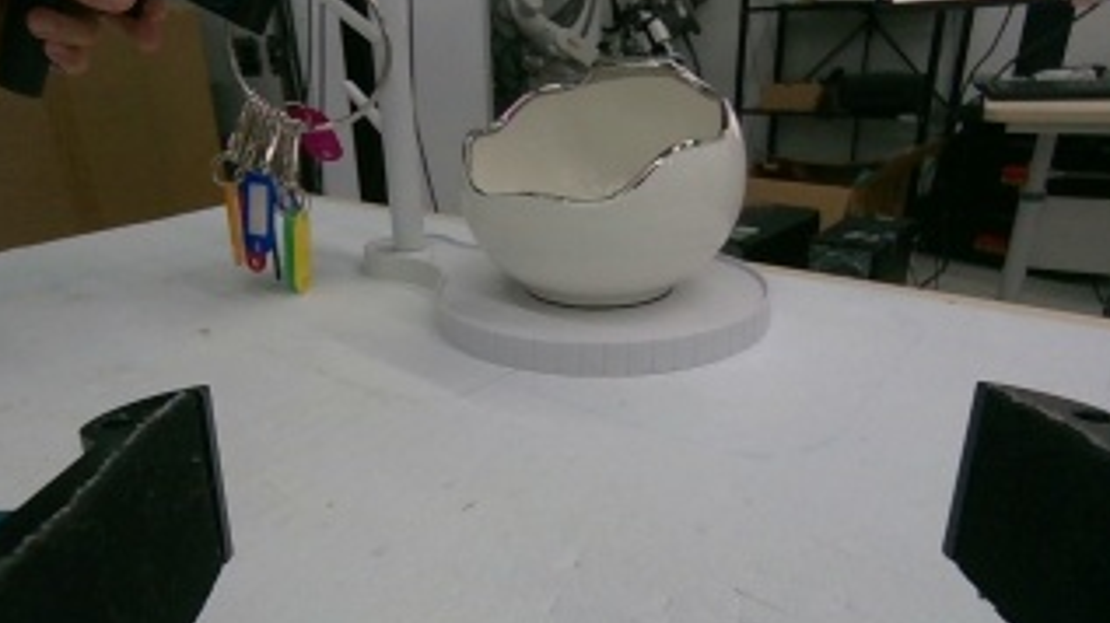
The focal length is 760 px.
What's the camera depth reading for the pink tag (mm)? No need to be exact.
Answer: 430 millimetres.
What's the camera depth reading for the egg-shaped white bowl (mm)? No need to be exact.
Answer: 317 millimetres.
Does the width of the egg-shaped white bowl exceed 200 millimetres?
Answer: No.
